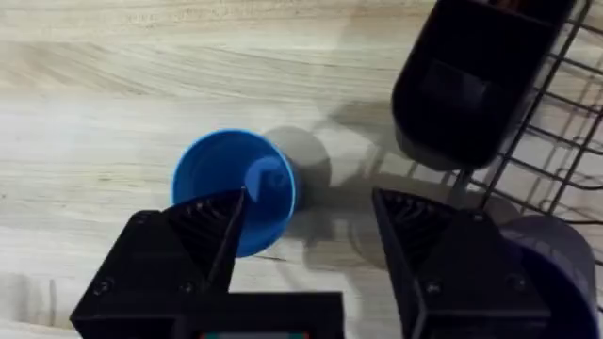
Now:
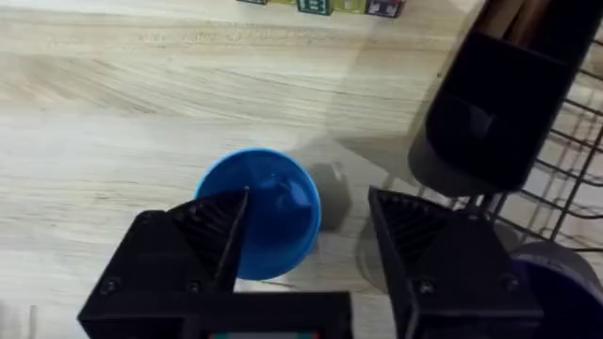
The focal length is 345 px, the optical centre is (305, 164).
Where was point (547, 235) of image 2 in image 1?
[547, 207]
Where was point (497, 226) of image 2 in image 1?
[492, 199]
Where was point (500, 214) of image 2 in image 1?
[496, 187]
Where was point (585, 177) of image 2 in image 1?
[589, 145]
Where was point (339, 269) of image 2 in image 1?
[331, 244]
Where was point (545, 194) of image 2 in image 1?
[546, 165]
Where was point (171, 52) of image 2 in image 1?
[160, 32]
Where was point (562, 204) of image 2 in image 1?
[564, 175]
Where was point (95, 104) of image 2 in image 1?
[91, 89]
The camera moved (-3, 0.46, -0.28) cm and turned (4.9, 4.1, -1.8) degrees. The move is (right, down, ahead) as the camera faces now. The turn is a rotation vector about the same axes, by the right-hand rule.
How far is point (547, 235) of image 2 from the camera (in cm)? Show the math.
In image 1: (547, 207)
Lens distortion: small
Corrected for the turn = (547, 207) rotated by (-4.9, -4.1, 1.8) degrees = (513, 242)
Shift in x = 513 − 547 = -34 px
Pixels from centre = 513 − 305 = 208 px
Depth = (focal length × move right − pixels from centre × move ahead) / shift = (345 × (-3) − 208 × (-0.28)) / (-34) = (-1035 − (-58.24)) / (-34) = -976.76 / (-34) = 28.7 cm
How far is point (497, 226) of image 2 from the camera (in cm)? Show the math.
In image 1: (492, 199)
Lens distortion: small
Corrected for the turn = (492, 199) rotated by (-4.9, -4.1, 1.8) degrees = (462, 233)
Shift in x = 462 − 497 = -35 px
Pixels from centre = 462 − 305 = 157 px
Depth = (focal length × move right − pixels from centre × move ahead) / shift = (345 × (-3) − 157 × (-0.28)) / (-35) = (-1035 − (-43.96)) / (-35) = -991.04 / (-35) = 28.3 cm
